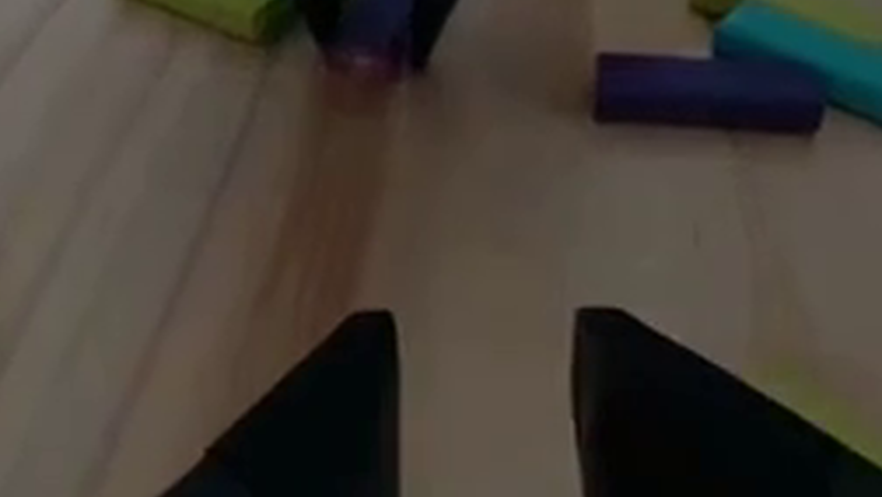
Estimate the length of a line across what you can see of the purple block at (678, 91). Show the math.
True span ≈ 7.5 cm
Edges: (595, 88), (823, 98)
Span in pixels = √((823 − 595)² + (98 − 88)²) = 228 px
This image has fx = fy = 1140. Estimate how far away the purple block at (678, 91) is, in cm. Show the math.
Depth = focal length × true span / span in pixels = 1140 × 7.5 / 228 = 37.5 cm
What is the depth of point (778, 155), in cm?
37.5
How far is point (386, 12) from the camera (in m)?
0.420
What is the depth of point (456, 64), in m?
0.416
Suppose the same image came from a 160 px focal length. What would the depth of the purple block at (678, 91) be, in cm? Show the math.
Depth = focal length × true span / span in pixels = 160 × 7.5 / 228 = 5.3 cm
